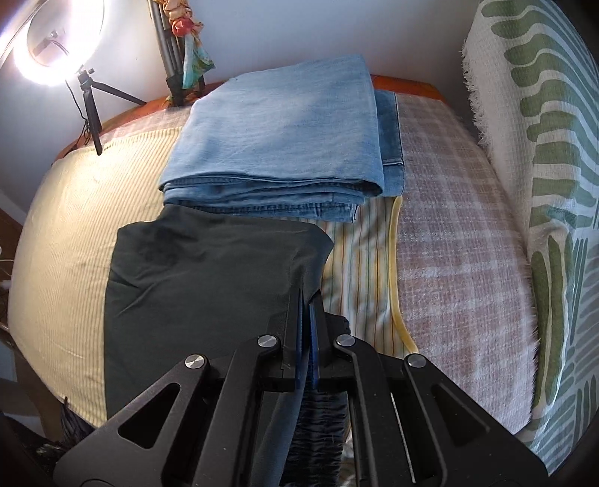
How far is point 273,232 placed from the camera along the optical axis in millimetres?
192

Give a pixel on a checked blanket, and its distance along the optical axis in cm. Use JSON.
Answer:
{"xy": [468, 244], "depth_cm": 21.2}

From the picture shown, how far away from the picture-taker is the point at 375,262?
0.680 feet

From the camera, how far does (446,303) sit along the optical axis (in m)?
0.19

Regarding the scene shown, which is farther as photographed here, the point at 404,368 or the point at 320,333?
the point at 320,333

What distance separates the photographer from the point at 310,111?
22.4 cm

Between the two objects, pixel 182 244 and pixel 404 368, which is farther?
pixel 182 244

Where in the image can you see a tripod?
(56, 41)

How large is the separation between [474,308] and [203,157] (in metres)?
0.33

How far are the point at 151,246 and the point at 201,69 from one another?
336mm

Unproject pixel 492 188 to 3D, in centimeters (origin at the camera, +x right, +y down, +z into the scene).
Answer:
(28.1, -7.5, 24.3)

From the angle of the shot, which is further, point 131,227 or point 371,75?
point 371,75

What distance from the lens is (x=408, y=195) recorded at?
24.1cm

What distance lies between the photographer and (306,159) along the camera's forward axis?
199mm

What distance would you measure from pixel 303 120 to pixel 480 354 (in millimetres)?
309

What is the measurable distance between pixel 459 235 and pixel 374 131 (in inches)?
5.89

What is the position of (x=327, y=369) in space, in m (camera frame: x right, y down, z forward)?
(0.009, 0.042, 0.067)

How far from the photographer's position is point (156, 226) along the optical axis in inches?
7.61

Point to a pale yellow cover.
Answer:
(75,225)

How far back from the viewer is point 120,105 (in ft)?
1.22
